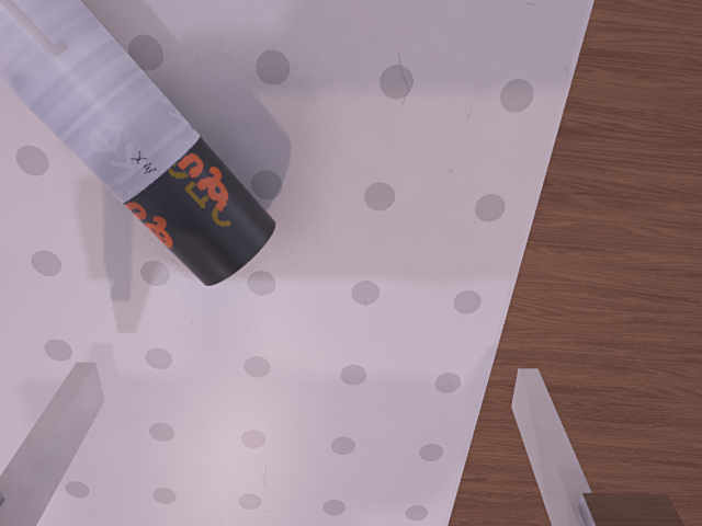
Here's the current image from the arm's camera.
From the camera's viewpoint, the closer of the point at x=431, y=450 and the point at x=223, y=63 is the point at x=223, y=63.
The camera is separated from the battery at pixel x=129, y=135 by 11.2 centimeters.
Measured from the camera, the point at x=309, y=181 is 13.7 centimeters away.
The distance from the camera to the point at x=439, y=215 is 14.2 centimeters.
